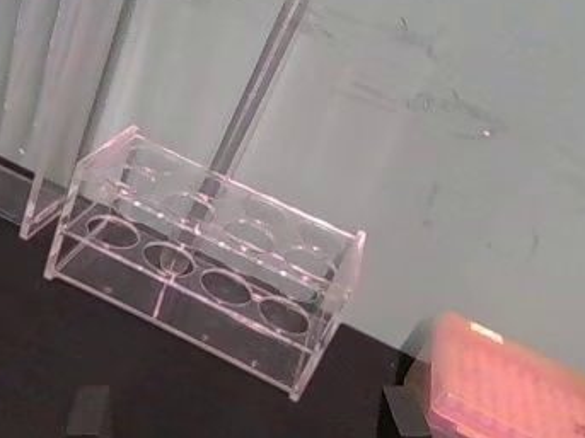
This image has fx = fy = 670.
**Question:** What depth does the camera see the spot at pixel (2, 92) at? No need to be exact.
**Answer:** 43 centimeters or so.

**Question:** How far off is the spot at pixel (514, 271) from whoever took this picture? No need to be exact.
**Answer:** 41 centimeters or so.

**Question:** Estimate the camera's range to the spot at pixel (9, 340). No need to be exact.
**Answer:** Approximately 31 centimeters.

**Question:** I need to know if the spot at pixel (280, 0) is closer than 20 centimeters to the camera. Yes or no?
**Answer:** No

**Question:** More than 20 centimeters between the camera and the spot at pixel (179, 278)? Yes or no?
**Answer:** Yes

